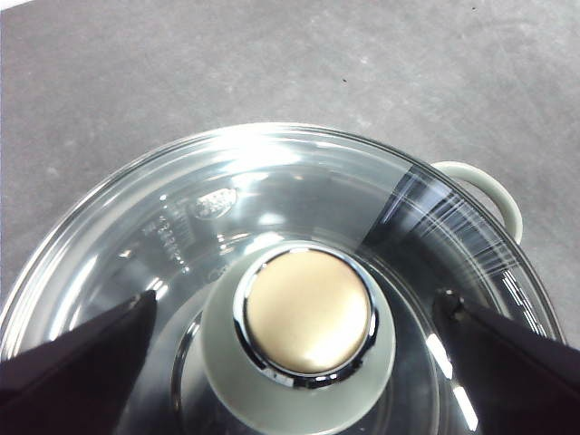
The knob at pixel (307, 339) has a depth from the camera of 5.1 inches.
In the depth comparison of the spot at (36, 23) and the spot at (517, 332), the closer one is the spot at (517, 332).
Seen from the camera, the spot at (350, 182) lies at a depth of 9.2 inches.
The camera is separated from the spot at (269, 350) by 5.0 inches.
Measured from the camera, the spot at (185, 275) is 9.1 inches away.
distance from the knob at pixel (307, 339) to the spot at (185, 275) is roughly 4.8 inches
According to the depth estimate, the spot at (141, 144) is 15.0 inches from the camera.
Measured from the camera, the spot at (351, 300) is 5.3 inches away.
